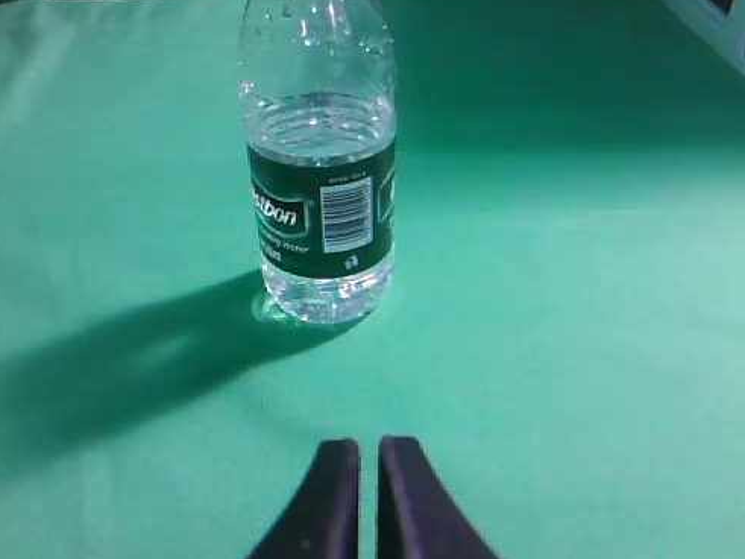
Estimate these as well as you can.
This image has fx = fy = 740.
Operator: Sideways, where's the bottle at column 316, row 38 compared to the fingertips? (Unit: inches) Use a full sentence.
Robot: The horizontal offset in the image from the tool tip to the bottle at column 316, row 38 is 0.7 in left.
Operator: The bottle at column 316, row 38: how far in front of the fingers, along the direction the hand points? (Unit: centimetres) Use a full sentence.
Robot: For the fingertips to be even with the bottle at column 316, row 38, the arm must advance 17.2 cm.
